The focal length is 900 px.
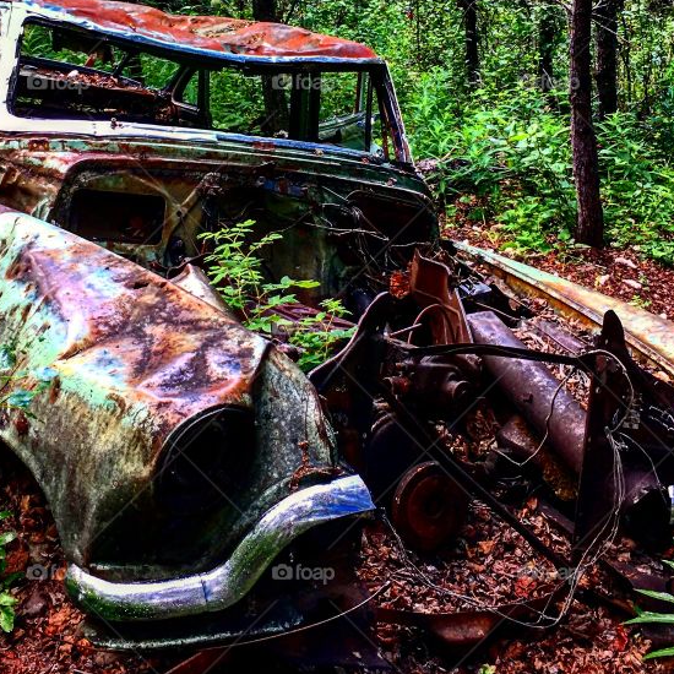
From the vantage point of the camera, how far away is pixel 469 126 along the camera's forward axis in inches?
363

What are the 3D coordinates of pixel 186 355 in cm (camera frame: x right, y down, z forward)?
(-40, 5, 238)

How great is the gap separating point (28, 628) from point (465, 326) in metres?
1.98

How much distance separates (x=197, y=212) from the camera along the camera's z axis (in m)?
3.75

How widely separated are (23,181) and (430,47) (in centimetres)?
1080

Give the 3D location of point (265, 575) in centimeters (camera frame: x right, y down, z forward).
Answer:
(-19, 63, 239)

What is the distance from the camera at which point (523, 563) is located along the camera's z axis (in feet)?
11.6

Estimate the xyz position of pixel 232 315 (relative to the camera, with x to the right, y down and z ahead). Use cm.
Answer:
(-35, -7, 297)

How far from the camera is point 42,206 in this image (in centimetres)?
334

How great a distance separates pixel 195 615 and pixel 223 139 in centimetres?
224

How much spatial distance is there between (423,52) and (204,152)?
33.5 feet

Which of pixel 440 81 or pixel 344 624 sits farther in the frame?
pixel 440 81

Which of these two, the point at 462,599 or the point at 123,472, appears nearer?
the point at 123,472

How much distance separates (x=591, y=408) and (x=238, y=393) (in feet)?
4.91

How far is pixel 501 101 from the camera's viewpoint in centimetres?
1005

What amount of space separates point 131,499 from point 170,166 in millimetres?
1830

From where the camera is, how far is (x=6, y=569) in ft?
9.33

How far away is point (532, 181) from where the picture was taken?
856cm

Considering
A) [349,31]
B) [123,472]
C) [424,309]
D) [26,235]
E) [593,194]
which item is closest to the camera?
[123,472]

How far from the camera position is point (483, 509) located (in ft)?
12.1

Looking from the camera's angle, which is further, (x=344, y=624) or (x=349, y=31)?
(x=349, y=31)

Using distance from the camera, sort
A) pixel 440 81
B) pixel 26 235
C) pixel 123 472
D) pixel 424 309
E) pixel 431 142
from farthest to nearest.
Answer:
pixel 440 81
pixel 431 142
pixel 424 309
pixel 26 235
pixel 123 472

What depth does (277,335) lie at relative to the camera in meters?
3.32
